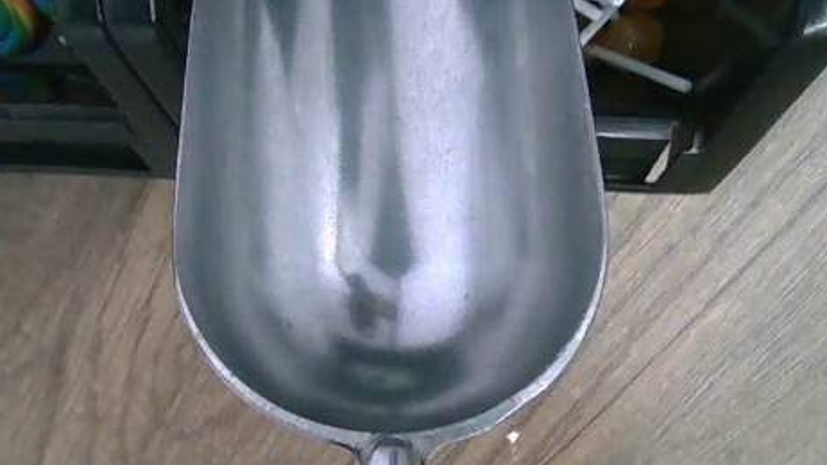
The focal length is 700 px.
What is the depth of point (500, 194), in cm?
10.5
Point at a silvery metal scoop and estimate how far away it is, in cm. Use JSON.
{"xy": [391, 235], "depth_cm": 10.6}
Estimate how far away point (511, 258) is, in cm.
10.0
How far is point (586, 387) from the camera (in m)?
0.223
